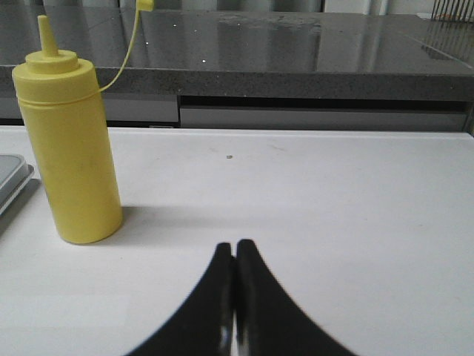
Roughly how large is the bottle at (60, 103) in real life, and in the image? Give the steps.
Actual size ≈ 19.5 cm
Opposite edges: (39, 16), (94, 241)
Size in pixels = √((94 − 39)² + (241 − 16)²) = 232 px
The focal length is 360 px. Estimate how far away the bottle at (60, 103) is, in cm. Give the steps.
Distance = focal length × actual size / size in pixels = 360 × 19.5 / 232 = 30.3 cm
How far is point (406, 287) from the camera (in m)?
0.312
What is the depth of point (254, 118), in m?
0.584
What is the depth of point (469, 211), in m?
0.407
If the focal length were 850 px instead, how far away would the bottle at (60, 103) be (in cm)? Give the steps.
Distance = focal length × actual size / size in pixels = 850 × 19.5 / 232 = 71.4 cm
